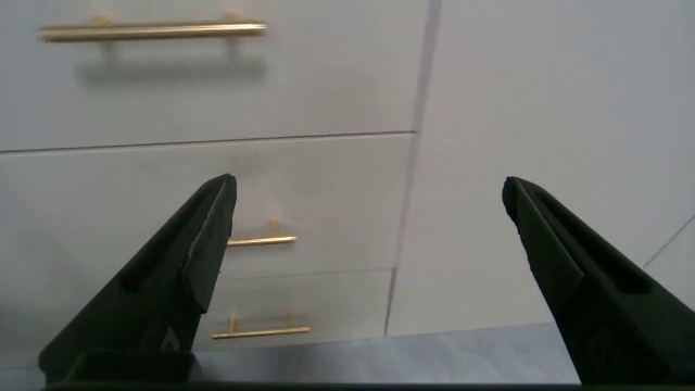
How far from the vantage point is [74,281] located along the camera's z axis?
0.516m

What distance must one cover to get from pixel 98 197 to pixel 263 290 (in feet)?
0.912

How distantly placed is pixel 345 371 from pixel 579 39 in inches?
26.22

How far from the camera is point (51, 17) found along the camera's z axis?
260 millimetres

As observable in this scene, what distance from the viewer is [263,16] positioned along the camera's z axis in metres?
0.277

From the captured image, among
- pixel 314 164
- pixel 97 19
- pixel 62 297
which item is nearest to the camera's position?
pixel 97 19

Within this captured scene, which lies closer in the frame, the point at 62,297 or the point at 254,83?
the point at 254,83

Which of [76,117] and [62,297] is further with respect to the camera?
[62,297]

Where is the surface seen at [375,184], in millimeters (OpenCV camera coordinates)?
(35, -12, 426)

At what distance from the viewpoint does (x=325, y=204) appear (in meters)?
0.441

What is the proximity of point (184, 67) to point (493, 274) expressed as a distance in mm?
573

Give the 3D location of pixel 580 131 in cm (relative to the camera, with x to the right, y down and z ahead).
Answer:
(27.5, -7.2, 41.0)

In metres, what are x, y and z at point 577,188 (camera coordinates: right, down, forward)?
(0.320, -0.007, 0.483)

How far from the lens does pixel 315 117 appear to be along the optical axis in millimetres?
350

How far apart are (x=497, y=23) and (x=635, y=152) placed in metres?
0.297

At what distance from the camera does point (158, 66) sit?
0.296 m

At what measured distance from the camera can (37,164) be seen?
0.353 meters

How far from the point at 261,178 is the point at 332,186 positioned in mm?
83

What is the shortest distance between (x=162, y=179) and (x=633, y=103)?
529 millimetres

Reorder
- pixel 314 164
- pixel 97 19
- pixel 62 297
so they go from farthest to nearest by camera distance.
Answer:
pixel 62 297 > pixel 314 164 > pixel 97 19

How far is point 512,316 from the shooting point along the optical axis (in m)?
0.744

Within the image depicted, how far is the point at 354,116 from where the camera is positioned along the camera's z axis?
35.5cm
